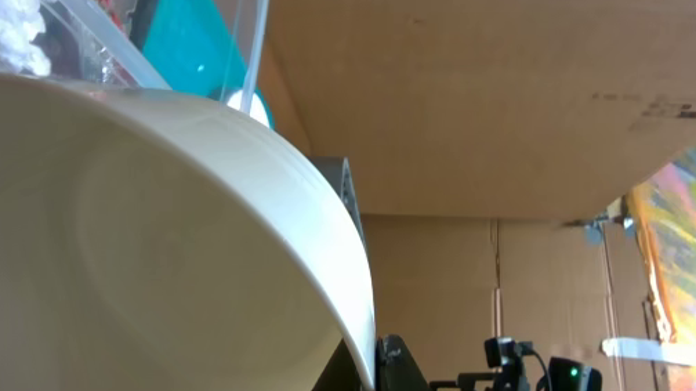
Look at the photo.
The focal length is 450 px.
Input: For point 363,156 and point 149,178, which is farther from the camera?
A. point 149,178
B. point 363,156
Output: B
Input: How much deeper does point 381,25 sit in the image than point 28,315?
A. 1198 millimeters
B. 1902 millimeters
C. 476 millimeters
D. 755 millimeters
Output: C
Input: From the camera, how far is point 72,382?
A. 27 millimeters
B. 60 millimeters
C. 132 millimeters
Output: C
Input: For this image, is the camera closer to point 210,272 or not, when compared with point 384,97?
A. No
B. Yes
Output: B
